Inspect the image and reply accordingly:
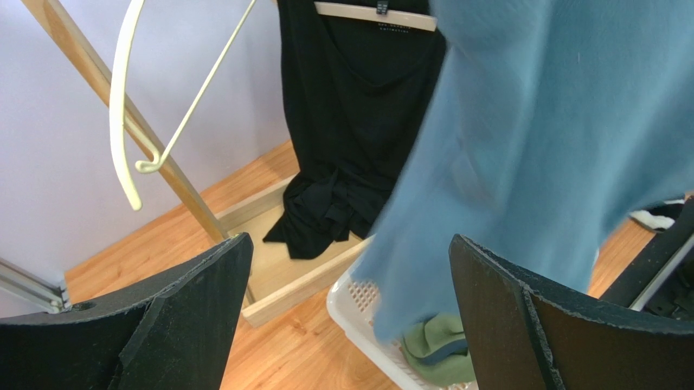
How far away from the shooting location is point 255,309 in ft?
1.868

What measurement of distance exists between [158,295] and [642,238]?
0.776m

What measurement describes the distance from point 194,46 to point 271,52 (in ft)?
0.505

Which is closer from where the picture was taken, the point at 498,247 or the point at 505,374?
the point at 505,374

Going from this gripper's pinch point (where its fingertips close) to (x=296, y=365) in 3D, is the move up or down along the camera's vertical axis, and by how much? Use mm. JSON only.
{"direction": "down", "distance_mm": 246}

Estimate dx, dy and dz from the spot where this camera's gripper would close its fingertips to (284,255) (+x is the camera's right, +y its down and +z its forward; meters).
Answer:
(-0.128, 0.091, 0.528)

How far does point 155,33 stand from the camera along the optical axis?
1.905 ft

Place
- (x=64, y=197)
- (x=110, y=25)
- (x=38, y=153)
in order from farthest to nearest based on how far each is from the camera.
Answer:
(x=64, y=197) → (x=38, y=153) → (x=110, y=25)

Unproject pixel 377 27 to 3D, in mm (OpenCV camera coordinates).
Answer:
(35, -238, 487)

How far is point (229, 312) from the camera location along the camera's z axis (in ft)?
0.403

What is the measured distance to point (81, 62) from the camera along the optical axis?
1.059 feet

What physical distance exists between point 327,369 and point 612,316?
0.547 metres

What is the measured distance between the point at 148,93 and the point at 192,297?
65.9 centimetres

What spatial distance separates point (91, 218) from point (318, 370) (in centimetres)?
54.0

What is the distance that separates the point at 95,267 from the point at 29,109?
1.109 ft

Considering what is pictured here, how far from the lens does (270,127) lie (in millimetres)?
834

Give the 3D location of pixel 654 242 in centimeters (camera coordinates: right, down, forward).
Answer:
(53.0, 7.8, 60.9)

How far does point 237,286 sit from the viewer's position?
0.131 metres

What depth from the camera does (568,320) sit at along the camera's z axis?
6.8cm

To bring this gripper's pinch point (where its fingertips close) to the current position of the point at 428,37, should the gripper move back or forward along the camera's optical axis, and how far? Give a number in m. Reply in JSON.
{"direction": "forward", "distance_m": 0.299}

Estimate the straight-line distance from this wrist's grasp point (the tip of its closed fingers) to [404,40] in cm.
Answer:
40.8

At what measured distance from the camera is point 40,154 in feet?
1.899

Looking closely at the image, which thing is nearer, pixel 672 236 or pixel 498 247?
pixel 498 247

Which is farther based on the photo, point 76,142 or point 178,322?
point 76,142

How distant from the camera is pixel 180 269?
101mm

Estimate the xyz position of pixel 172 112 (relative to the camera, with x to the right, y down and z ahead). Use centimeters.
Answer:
(-34.5, -16.6, 67.3)

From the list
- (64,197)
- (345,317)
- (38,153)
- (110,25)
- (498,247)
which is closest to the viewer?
(498,247)
